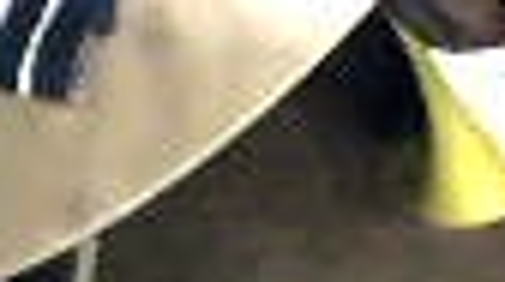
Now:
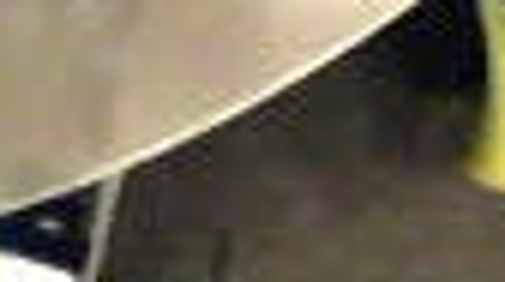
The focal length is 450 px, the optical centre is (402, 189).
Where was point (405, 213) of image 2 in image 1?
[375, 258]
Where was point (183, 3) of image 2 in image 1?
[108, 107]
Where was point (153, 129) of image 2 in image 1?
[96, 210]
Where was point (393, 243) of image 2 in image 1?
out of view
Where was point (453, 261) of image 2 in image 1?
out of view
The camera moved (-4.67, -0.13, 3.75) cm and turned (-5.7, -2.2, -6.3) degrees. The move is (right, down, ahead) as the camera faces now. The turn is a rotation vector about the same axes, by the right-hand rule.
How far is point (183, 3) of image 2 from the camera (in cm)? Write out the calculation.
Match in image 1: (108, 107)
Lens distortion: too large to triangulate
Depth by eye ≈ 17.0 cm
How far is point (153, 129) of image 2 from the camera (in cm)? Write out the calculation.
Match in image 1: (96, 210)
Lens distortion: too large to triangulate
Depth by eye ≈ 18.6 cm
